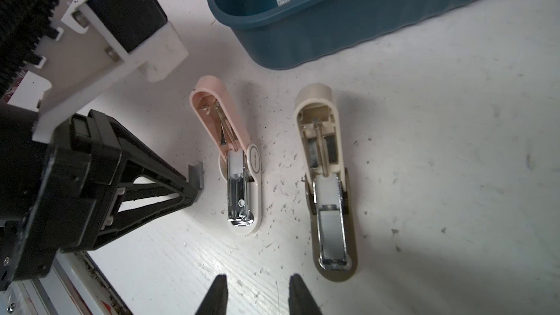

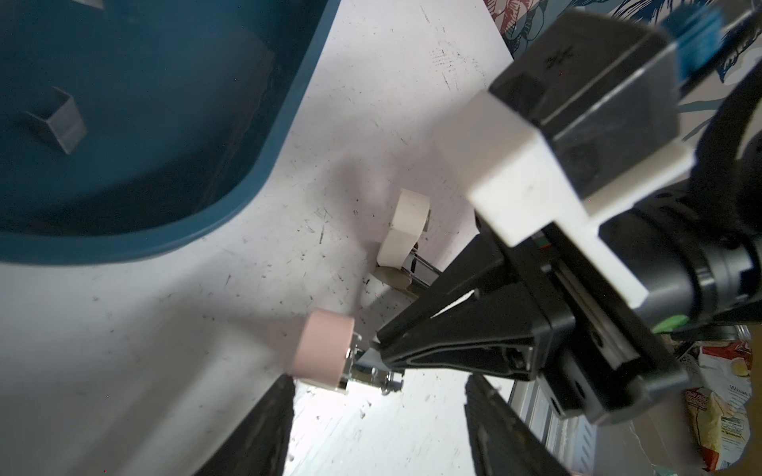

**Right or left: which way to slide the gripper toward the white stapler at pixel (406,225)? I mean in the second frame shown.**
Right for the white stapler at pixel (406,225).

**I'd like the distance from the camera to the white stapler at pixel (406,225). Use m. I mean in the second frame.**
Roughly 0.13 m from the viewpoint.

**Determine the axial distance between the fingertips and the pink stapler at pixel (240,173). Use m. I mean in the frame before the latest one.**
Estimated 0.08 m.

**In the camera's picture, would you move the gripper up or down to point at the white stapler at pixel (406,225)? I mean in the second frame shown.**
Camera frame says up.

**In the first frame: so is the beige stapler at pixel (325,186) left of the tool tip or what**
No.

